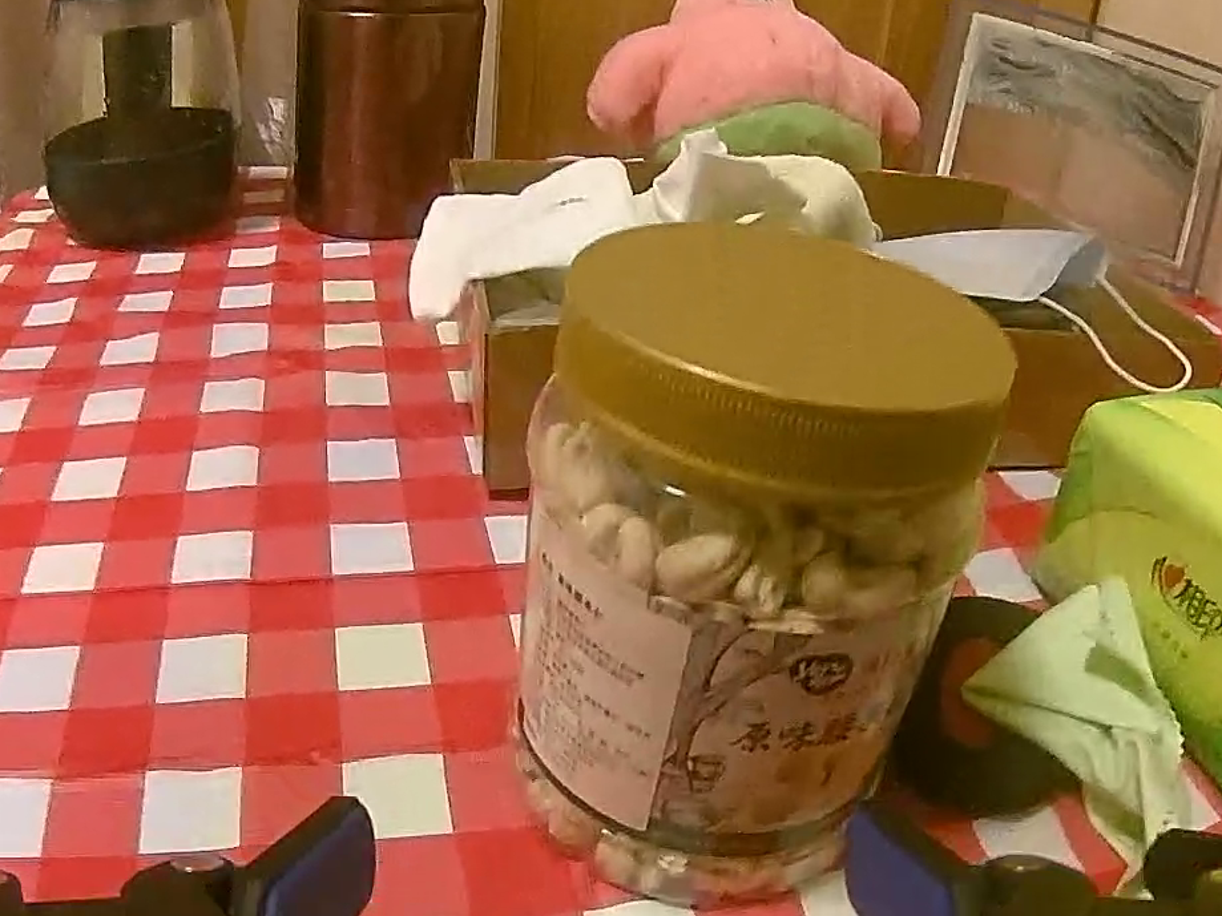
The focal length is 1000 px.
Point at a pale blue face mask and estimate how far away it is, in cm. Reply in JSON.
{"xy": [981, 263], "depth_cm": 41.1}
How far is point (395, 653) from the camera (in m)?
0.29
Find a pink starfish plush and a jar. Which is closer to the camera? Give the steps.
Pink starfish plush: pixel (738, 60), depth ≈ 53.8 cm
Jar: pixel (767, 419), depth ≈ 16.0 cm
Depths: 16.0 < 53.8
Closer: jar
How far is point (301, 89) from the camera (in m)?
0.51
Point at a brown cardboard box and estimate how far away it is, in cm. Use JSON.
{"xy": [508, 318], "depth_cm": 33.5}
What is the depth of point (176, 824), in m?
0.23
